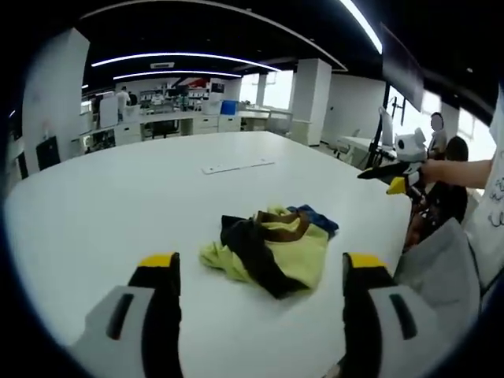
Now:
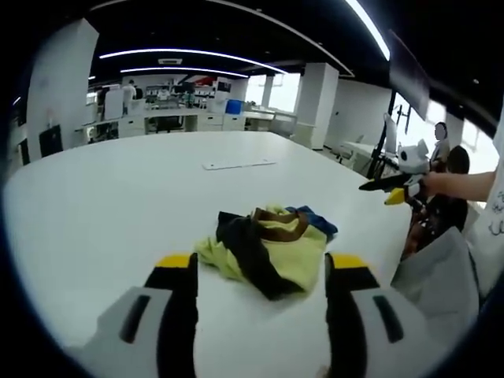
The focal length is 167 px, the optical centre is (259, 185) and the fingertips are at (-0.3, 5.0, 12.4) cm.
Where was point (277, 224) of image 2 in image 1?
[279, 225]
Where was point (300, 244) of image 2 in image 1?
[302, 243]
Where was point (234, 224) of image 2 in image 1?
[237, 227]
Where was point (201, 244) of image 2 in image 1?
[206, 249]
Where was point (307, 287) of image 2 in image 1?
[312, 285]
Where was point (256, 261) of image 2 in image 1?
[261, 262]
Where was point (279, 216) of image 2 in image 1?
[280, 217]
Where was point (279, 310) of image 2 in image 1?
[285, 308]
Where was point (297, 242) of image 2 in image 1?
[299, 241]
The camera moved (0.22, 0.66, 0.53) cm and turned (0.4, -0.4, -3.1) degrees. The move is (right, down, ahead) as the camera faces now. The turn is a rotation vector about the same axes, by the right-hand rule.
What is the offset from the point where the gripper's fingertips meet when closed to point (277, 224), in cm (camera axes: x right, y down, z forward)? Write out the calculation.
Match in image 1: (279, 225)
Lens distortion: small
Without the rotation = (279, 225) rotated by (-0.4, 0.4, 3.1) degrees = (278, 227)
Parallax in y = 227 − 224 = 3 px, too small to triangulate
Depth ≈ 26.4 cm
Right of the camera ≈ 3.0 cm
Down from the camera ≈ 6.4 cm
Offset = (right, down, depth) − fingertips = (3.0, 6.4, 26.4) − (-0.3, 5.0, 12.4) = (3.3, 1.4, 14.0) cm
Between the fingers? no
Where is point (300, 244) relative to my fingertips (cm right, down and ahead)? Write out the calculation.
Match in image 1: (302, 243)
Lens distortion: small
Without the rotation = (302, 243) rotated by (-0.4, 0.4, 3.1) degrees = (300, 247)
Parallax in y = 247 − 244 = 3 px, too small to triangulate
Depth ≈ 25.3 cm
Right of the camera ≈ 6.7 cm
Down from the camera ≈ 9.6 cm
Offset = (right, down, depth) − fingertips = (6.7, 9.6, 25.3) − (-0.3, 5.0, 12.4) = (7.0, 4.6, 12.9) cm
Between the fingers? no
